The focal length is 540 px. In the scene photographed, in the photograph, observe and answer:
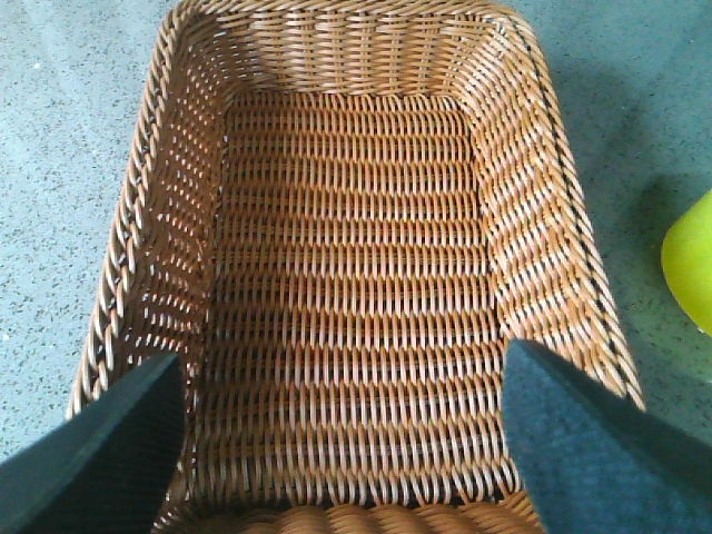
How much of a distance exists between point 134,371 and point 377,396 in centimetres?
20.9

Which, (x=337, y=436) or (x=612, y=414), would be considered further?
(x=337, y=436)

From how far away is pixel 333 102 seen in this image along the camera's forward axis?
0.392m

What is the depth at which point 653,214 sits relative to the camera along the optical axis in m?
0.374

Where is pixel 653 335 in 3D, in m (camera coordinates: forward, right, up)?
(0.328, 0.177, -0.055)

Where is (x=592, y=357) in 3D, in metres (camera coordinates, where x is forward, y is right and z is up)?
(0.261, 0.112, -0.055)

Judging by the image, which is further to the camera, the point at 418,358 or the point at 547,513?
the point at 418,358

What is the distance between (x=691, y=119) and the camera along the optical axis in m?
0.421

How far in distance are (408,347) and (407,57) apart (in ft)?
0.676

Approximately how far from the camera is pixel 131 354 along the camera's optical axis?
25.2 cm

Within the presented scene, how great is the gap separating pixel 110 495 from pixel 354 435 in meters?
0.216

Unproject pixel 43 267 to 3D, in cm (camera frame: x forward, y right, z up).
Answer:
(33.2, -18.9, -1.5)

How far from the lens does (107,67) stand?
41.7 cm

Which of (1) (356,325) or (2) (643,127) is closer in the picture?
(1) (356,325)

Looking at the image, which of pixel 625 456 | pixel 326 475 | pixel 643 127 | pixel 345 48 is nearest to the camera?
pixel 625 456

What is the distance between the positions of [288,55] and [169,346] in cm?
21.6

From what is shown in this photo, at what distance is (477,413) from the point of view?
28.9 centimetres

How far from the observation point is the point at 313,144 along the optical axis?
0.373 meters

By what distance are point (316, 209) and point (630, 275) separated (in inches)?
8.02

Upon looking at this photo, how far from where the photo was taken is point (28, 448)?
0.073m

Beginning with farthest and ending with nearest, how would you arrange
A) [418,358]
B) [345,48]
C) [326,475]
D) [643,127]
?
[643,127] > [345,48] > [418,358] > [326,475]

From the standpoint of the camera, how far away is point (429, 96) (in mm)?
402

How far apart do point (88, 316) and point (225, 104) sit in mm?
167
